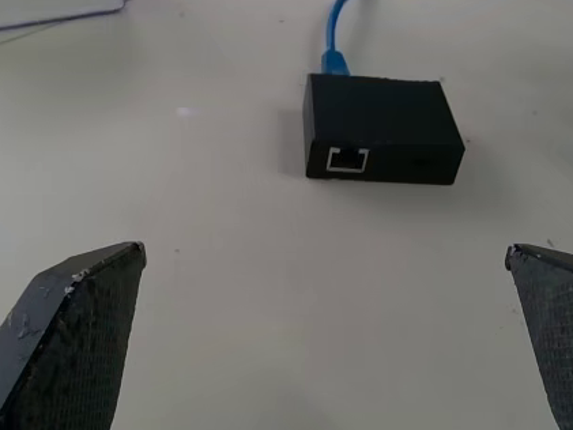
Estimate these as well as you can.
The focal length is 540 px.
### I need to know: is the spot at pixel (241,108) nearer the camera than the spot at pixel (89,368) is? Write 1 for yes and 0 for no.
0

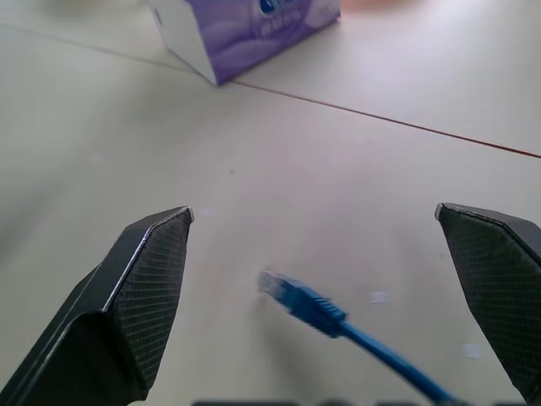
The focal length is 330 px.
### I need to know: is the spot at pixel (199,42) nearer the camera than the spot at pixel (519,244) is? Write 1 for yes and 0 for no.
0

